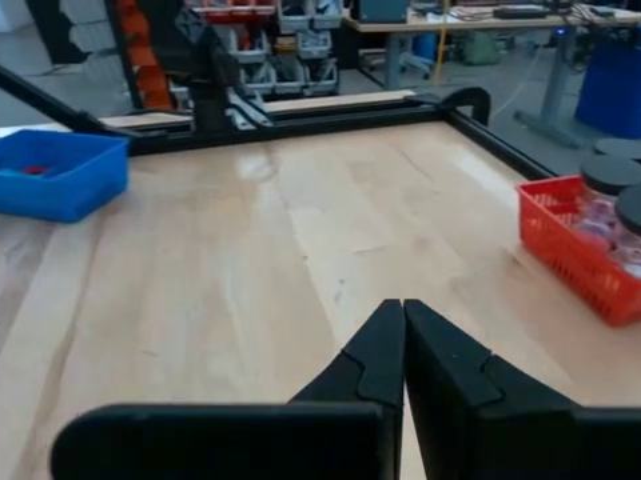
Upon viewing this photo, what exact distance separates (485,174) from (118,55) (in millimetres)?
2114

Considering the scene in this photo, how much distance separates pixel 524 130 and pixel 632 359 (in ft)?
9.450

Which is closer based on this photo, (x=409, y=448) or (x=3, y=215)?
(x=409, y=448)

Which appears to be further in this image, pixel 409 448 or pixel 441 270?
pixel 441 270

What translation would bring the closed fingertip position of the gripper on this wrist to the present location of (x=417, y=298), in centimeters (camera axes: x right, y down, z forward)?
(6.0, 2.9, 24.9)

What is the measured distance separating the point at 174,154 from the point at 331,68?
1719mm

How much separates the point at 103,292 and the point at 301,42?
6.455ft

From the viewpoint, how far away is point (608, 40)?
2.511m

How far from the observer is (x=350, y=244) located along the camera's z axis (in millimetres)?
424

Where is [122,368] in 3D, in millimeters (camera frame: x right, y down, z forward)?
(-136, 89, 312)

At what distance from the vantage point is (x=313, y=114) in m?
0.694

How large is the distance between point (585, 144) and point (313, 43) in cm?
178.0

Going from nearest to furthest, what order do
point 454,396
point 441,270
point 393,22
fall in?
1. point 454,396
2. point 441,270
3. point 393,22

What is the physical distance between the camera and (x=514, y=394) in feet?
0.193

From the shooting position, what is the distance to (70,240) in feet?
1.481

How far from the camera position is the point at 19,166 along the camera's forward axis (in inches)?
21.59

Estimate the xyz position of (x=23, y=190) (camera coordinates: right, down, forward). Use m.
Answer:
(-0.297, -0.050, 0.462)

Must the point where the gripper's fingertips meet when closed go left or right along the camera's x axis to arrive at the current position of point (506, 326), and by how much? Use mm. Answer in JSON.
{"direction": "right", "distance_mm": 123}

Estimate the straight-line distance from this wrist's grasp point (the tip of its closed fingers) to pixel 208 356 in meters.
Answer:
0.240

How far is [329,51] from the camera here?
2.123 m

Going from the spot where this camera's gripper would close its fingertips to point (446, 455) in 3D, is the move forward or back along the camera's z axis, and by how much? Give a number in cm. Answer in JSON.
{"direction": "back", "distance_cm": 3.9}

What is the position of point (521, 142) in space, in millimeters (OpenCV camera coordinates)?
(1258, -615, 2632)

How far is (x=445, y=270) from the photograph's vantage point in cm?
38.5

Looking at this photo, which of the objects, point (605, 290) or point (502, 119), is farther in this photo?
point (502, 119)

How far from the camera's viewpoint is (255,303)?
0.361 meters

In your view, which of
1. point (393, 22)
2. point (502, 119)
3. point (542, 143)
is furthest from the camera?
point (502, 119)
